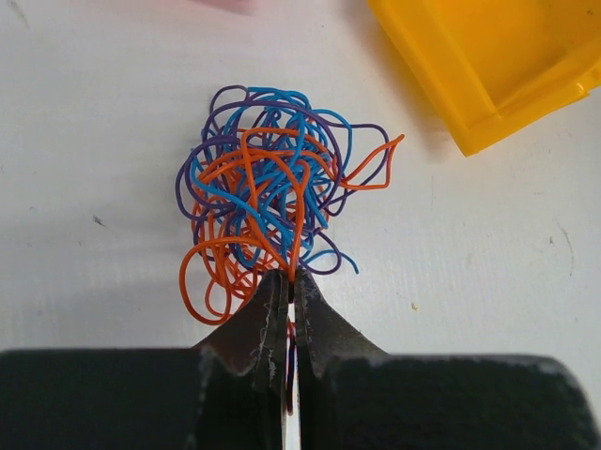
> If I'm looking through this camera, how far away is the spot at (562, 77) in mm? Digits only.
243
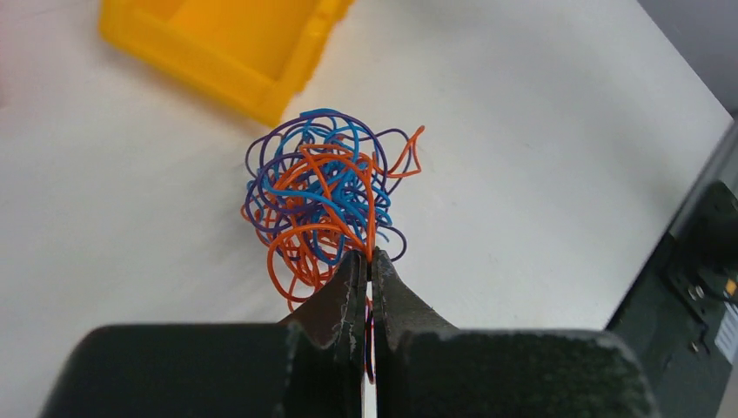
> If I'm looking through this camera, how far away is the spot at (432, 374) in mm? Digits only.
31
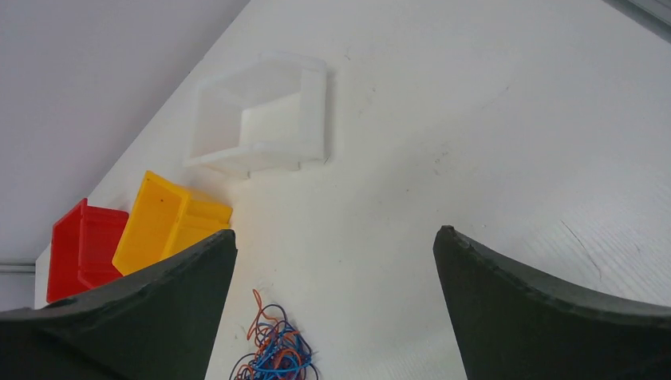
> If I'm looking through this camera, how far away is the spot at (111, 91) in mm? Digits only.
627
